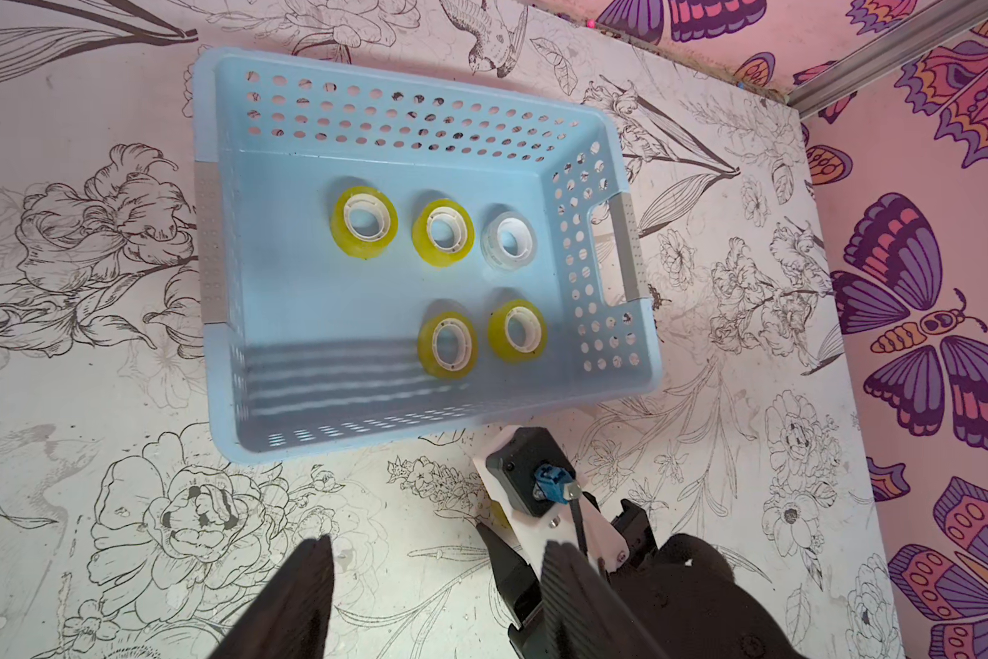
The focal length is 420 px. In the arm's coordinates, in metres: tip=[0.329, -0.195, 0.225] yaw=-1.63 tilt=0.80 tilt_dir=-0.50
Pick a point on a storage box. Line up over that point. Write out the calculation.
Storage box: at (400, 109)
Spot straight below the gripper: (317, 478)
Offset right in the image: about 0.033 m
Offset up in the image: about 0.231 m
Image right, in the arm's axes = (cos(yaw), sin(yaw)) = (cos(-1.63), sin(-1.63)) = (-0.059, -0.998)
Image up, in the arm's axes = (-sin(yaw), cos(yaw)) = (0.998, -0.059)
Move = offset right * image right + offset up * image up = 0.033 * (-0.059, -0.998) + 0.231 * (0.998, -0.059) = (0.229, -0.047) m
New position = tip + move = (0.329, -0.195) + (0.229, -0.047) = (0.558, -0.242) m
Length of the move = sqrt(0.229^2 + (-0.047)^2) = 0.234 m
Lined up before the move (within 0.02 m)? 0.234 >= 0.02, so no
